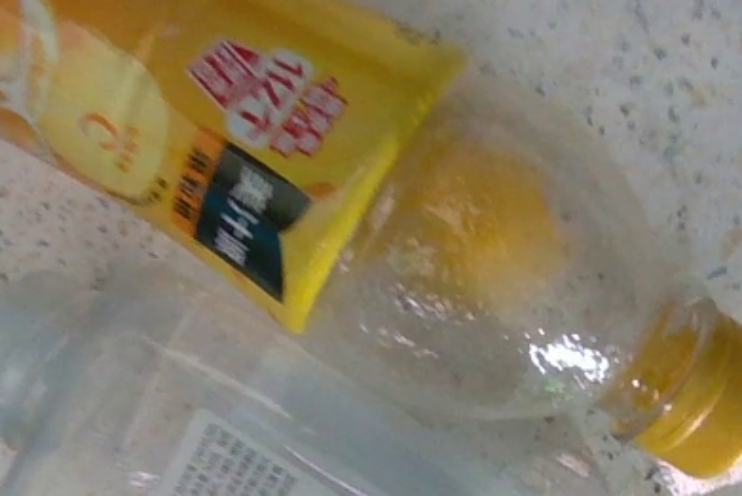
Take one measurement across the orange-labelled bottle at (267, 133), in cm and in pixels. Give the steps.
True span: about 5.2 cm
Edge pixels: (196, 250), (348, 5)
Span in the image = sqrt((348 - 196)^2 + (250 - 5)^2) = 288 px
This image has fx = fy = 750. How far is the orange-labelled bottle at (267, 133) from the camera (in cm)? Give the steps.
Depth = focal length * true span / span in the image = 750 * 5.2 / 288 = 13.5 cm
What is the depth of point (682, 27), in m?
0.160
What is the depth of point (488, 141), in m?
0.125
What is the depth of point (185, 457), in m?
0.147
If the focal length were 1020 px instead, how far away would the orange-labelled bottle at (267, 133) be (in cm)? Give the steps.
Depth = focal length * true span / span in the image = 1020 * 5.2 / 288 = 18.4 cm
